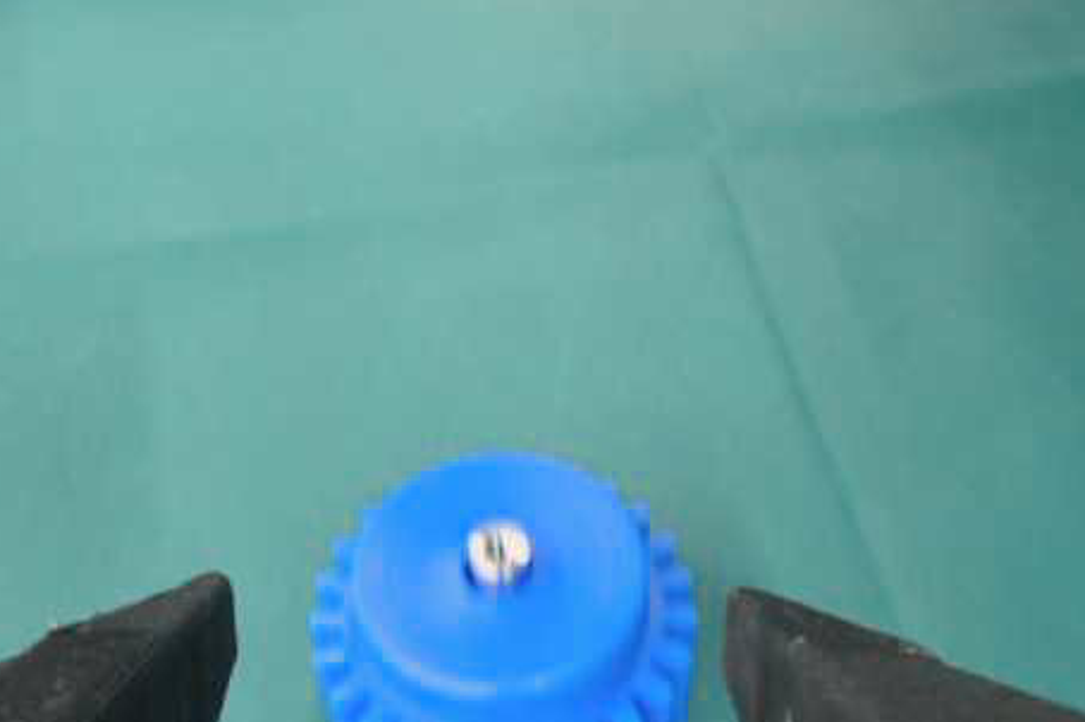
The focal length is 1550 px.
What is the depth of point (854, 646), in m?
0.130
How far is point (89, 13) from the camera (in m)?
0.488
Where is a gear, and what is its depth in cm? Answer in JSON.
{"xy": [505, 620], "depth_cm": 30.0}
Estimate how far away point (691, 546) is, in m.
0.360
